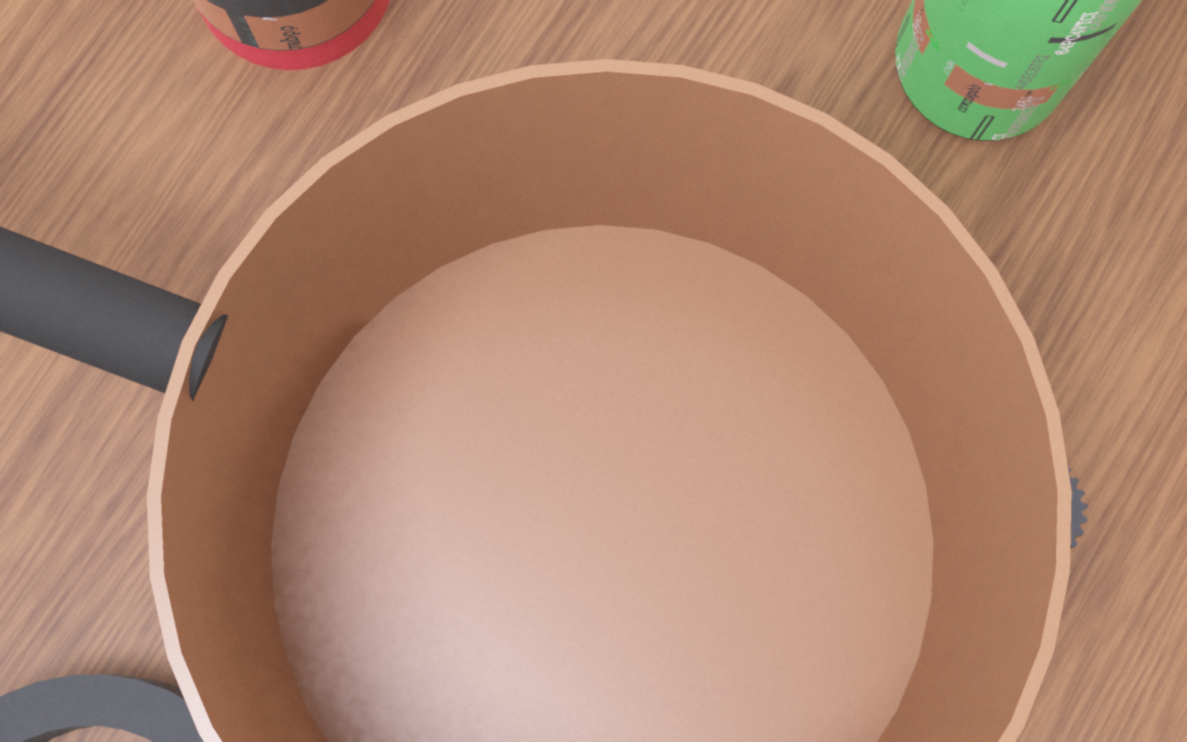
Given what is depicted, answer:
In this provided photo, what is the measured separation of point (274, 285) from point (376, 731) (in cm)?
13.6

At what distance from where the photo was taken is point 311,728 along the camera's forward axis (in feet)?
1.43

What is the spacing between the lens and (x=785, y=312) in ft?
1.54

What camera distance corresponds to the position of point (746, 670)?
0.45m

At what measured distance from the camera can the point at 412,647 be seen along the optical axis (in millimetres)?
450

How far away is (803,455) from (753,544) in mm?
30

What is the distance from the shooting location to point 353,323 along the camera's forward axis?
45.9 centimetres

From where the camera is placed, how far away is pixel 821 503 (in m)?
0.46

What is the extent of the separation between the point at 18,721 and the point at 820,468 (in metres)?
0.23

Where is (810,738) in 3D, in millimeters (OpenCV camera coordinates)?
(60, 102, 446)

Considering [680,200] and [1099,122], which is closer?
[680,200]

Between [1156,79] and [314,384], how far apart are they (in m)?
0.27

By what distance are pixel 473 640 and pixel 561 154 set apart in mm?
138

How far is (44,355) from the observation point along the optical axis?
0.47m

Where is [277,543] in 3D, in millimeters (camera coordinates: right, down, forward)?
(-89, 49, 456)

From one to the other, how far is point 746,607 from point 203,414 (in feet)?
0.54

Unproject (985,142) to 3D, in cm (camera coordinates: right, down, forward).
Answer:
(11.8, -6.9, 48.6)

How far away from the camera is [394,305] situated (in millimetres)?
470

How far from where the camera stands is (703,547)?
0.46 m

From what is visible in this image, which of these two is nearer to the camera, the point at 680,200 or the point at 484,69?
the point at 680,200
